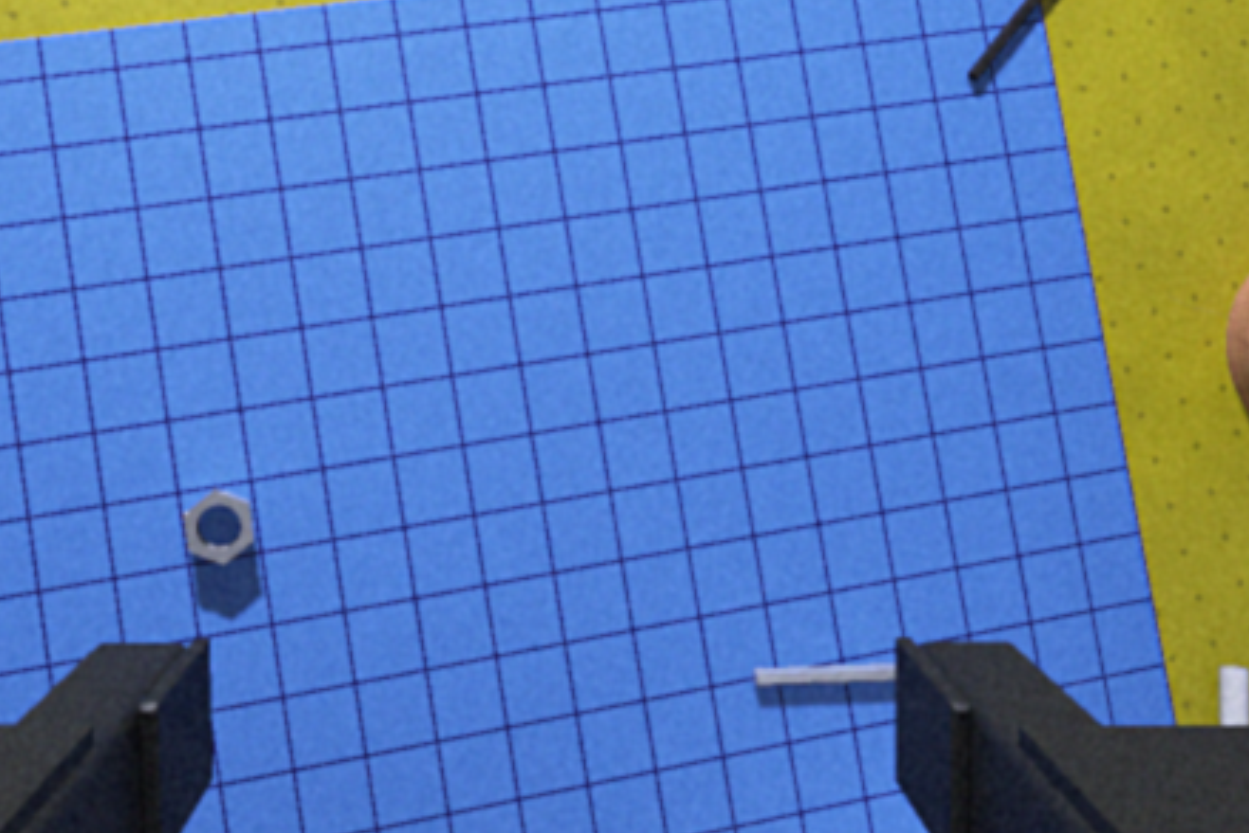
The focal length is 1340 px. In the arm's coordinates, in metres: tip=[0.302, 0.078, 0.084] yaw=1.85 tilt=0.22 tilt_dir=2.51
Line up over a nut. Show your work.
Nut: pixel (203, 544)
Going straight down, the gripper lands at: (446, 575)
Error right in the picture ≈ -0.050 m
Error up in the picture ≈ 0.008 m
Picture right, in the arm's axes = (cos(yaw), sin(yaw)) = (cos(1.85), sin(1.85)) = (-0.276, 0.961)
Picture up, in the arm's axes = (-sin(yaw), cos(yaw)) = (-0.961, -0.276)
Move = error right × picture right + error up × picture up = -0.050 × (-0.276, 0.961) + 0.008 × (-0.961, -0.276) = (0.006, -0.050) m
Target = tip + move = (0.302, 0.078) + (0.006, -0.050) = (0.308, 0.028) m
Distance to move = √(0.006² + (-0.050)²) = 0.050 m
Lined up to begin with (within 0.02 m)? 0.050 ≥ 0.02, so no
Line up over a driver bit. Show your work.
Driver bit: pixel (823, 675)
Going straight down, the gripper lands at: (446, 575)
Error right in the picture ≈ 0.080 m
Error up in the picture ≈ -0.023 m
Picture right, in the arm's axes = (cos(yaw), sin(yaw)) = (cos(1.85), sin(1.85)) = (-0.276, 0.961)
Picture up, in the arm's axes = (-sin(yaw), cos(yaw)) = (-0.961, -0.276)
Move = error right × picture right + error up × picture up = 0.080 × (-0.276, 0.961) + (-0.023) × (-0.961, -0.276) = (0.000, 0.083) m
Target = tip + move = (0.302, 0.078) + (0.000, 0.083) = (0.302, 0.161) m
Distance to move = √(0.000² + 0.083²) = 0.083 m
Lined up to begin with (within 0.02 m)? 0.083 ≥ 0.02, so no
